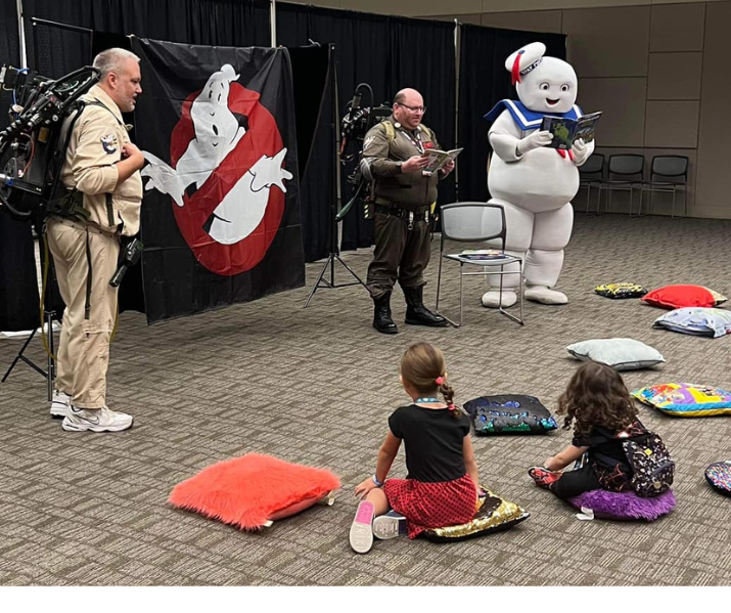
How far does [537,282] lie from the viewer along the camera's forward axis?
22.5 feet

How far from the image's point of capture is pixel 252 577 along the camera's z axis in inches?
109

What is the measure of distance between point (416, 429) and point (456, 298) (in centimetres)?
414

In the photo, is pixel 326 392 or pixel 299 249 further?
pixel 299 249

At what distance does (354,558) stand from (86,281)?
178 cm

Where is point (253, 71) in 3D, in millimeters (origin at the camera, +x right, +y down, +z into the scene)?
(-669, -1399, 5518)

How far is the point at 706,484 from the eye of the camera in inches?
135

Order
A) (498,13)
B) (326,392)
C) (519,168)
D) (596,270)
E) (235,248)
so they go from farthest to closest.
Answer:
(498,13), (596,270), (519,168), (235,248), (326,392)

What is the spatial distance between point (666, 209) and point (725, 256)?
4001mm

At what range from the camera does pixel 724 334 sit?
5731mm

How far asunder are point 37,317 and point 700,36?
971 cm

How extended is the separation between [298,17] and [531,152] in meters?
2.73

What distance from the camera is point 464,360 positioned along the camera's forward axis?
5200 mm

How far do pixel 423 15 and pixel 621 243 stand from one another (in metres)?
5.55

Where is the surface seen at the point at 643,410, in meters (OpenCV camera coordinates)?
(1.30, 0.49, 4.30)

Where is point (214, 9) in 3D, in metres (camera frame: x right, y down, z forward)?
(-1.14, -2.24, 6.99)

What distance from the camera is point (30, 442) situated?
3.91m

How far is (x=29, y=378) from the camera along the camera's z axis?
486 cm

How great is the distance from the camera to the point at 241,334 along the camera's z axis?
19.1 ft

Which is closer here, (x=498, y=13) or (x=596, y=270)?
(x=596, y=270)

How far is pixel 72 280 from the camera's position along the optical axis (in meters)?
3.95

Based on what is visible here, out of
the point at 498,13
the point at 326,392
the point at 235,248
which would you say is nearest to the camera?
the point at 326,392

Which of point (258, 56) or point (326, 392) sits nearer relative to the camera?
point (326, 392)
